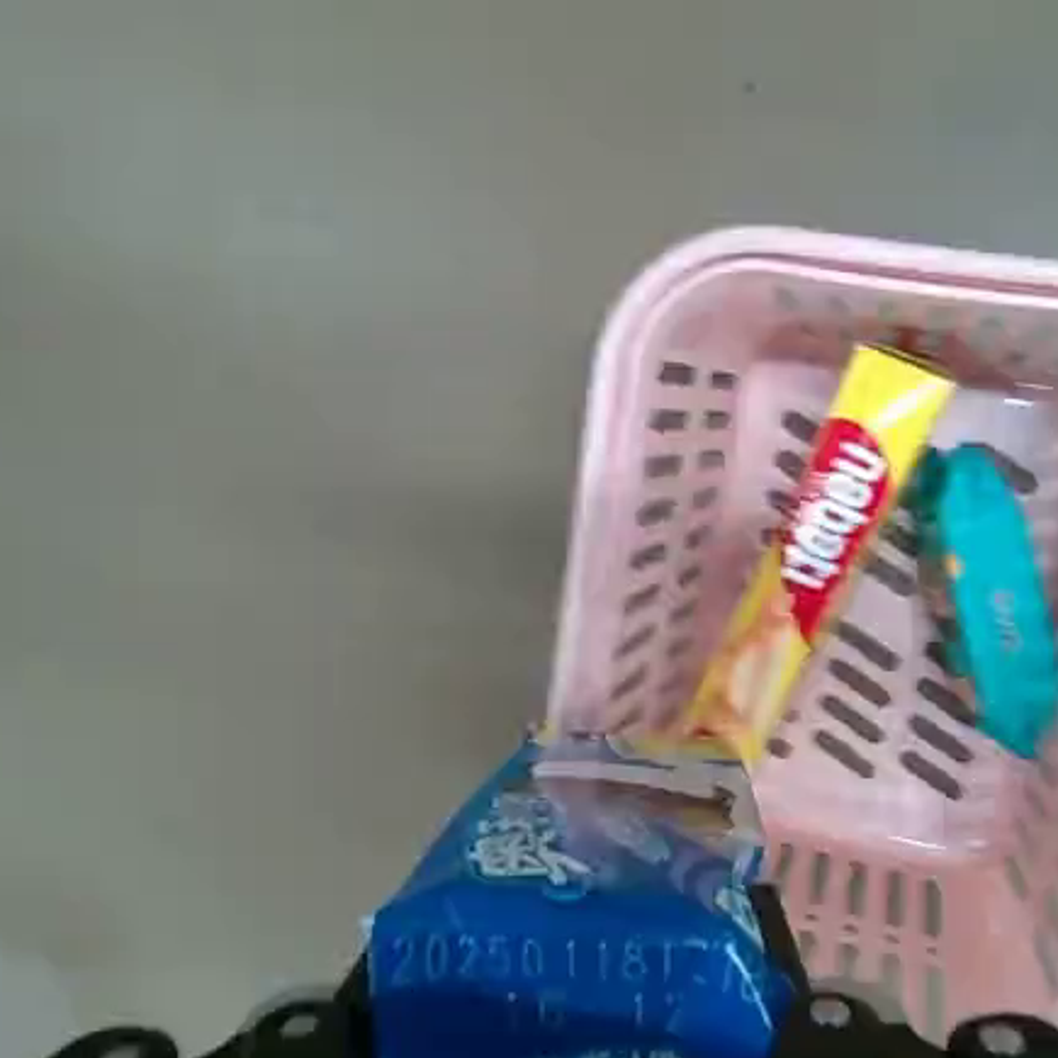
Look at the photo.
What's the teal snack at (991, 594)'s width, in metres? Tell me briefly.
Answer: In reality, the teal snack at (991, 594) is 0.037 metres wide.
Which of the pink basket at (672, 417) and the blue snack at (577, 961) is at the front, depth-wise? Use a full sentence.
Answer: Checking the pink basket at (672, 417) against the blue snack at (577, 961), the one with less depth is the blue snack.
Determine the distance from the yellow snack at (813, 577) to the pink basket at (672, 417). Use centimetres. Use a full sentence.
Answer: From the yellow snack at (813, 577) to the pink basket at (672, 417) it is 7.8 centimetres.
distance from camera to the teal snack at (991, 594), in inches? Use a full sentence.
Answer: From the lens, the teal snack at (991, 594) is about 15.0 inches away.
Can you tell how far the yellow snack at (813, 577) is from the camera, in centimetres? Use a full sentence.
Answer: In camera coordinates, the yellow snack at (813, 577) has a depth of 34.7 centimetres.
